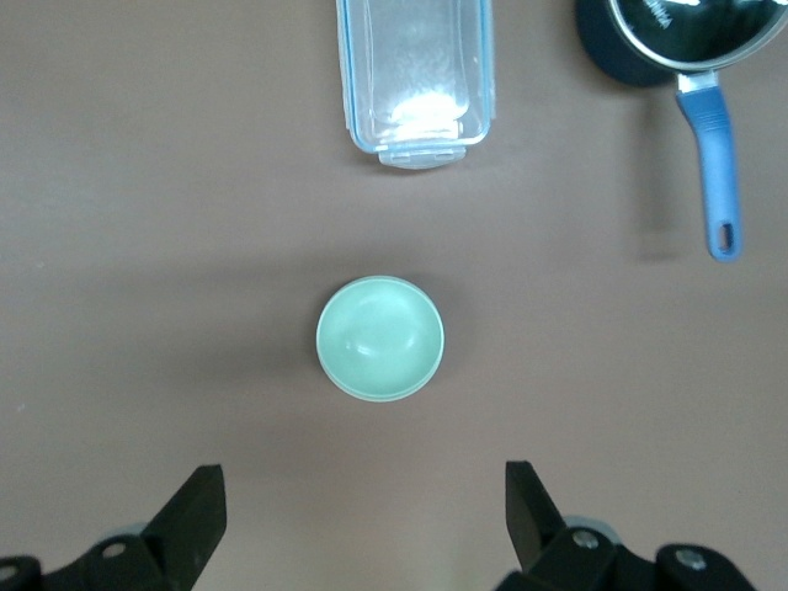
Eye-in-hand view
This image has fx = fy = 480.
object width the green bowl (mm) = 139
